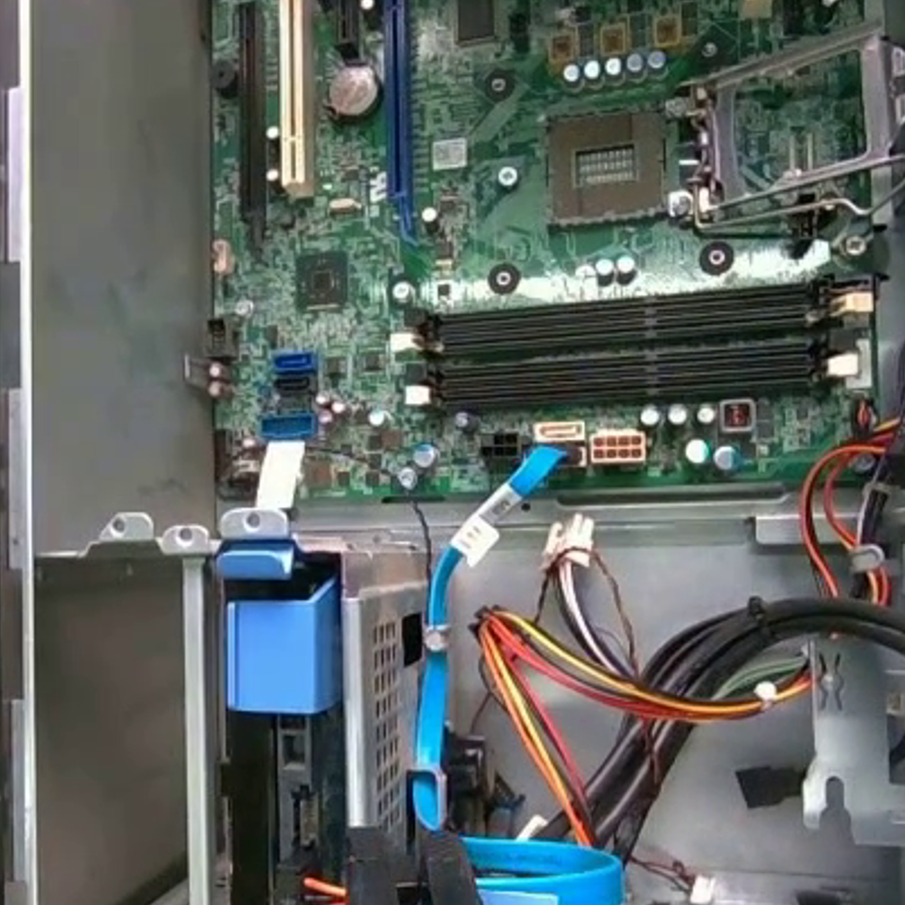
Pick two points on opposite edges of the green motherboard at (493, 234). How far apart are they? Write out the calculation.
Real size ≈ 24.1 cm
Endpoints: (215, 234), (867, 234)
Size in the image = 867 - 215 = 652 px
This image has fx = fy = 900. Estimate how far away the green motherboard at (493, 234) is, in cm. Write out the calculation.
Depth = focal length × real size / size in the image = 900 × 24.1 / 652 = 33.3 cm
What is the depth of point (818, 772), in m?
0.261
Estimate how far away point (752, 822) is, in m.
0.319
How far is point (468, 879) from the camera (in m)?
0.134
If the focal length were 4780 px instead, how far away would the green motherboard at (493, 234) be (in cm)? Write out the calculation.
Depth = focal length × real size / size in the image = 4780 × 24.1 / 652 = 176.7 cm
